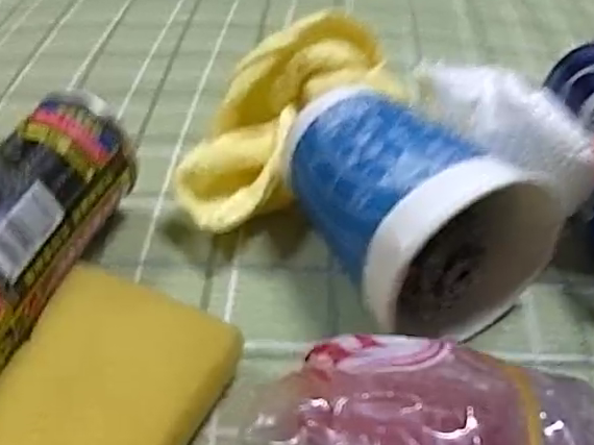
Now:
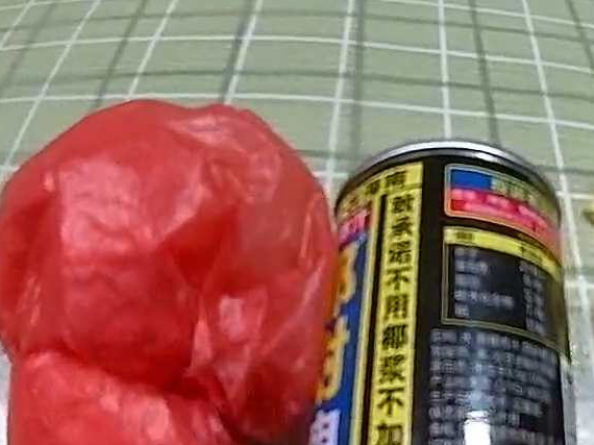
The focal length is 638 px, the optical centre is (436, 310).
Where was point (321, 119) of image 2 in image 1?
hidden
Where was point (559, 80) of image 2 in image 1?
hidden
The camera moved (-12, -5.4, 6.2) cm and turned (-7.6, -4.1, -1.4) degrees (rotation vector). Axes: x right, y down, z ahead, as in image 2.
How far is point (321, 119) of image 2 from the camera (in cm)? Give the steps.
Match in image 1: hidden, so can't triangulate
Depth ≈ 20.0 cm
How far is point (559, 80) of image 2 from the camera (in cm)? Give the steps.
Match in image 1: hidden, so can't triangulate
Depth ≈ 22.8 cm
